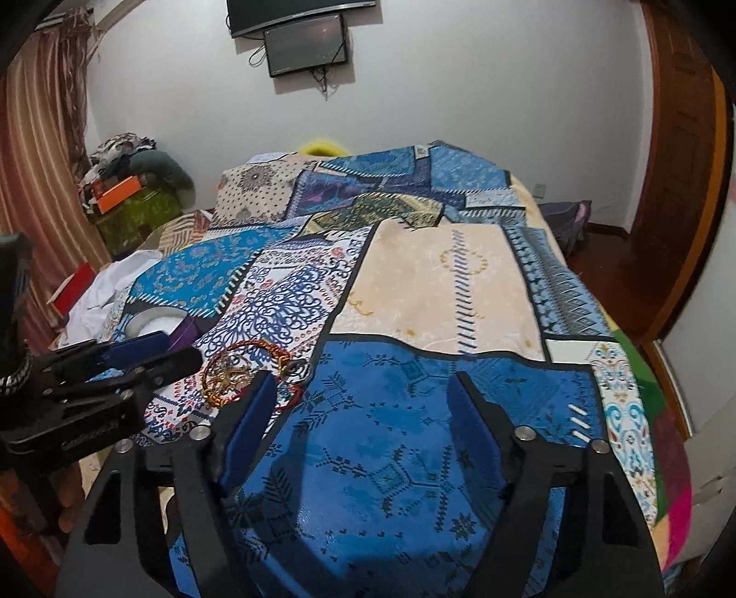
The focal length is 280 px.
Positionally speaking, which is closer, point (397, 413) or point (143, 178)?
point (397, 413)

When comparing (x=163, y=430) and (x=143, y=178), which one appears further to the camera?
(x=143, y=178)

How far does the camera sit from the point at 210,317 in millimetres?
304

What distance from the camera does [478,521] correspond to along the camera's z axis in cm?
9.1

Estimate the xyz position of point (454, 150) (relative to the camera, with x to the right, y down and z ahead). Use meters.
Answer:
(0.267, -0.431, 0.681)

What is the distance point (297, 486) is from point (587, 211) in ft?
5.527

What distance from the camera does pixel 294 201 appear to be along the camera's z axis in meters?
0.634

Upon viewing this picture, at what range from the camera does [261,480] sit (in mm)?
107

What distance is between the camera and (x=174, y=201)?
1477 millimetres

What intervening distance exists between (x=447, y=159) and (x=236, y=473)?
782mm

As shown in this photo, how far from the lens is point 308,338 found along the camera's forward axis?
0.674ft

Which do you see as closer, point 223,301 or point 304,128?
point 223,301

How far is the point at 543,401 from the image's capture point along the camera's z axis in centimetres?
14.6

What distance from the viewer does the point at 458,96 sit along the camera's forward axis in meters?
1.072

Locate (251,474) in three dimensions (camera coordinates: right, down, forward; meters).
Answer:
(-0.052, 0.082, 0.112)

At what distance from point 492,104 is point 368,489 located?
63.36 inches

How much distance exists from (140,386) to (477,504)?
17.3 centimetres

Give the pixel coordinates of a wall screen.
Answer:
[305,44]
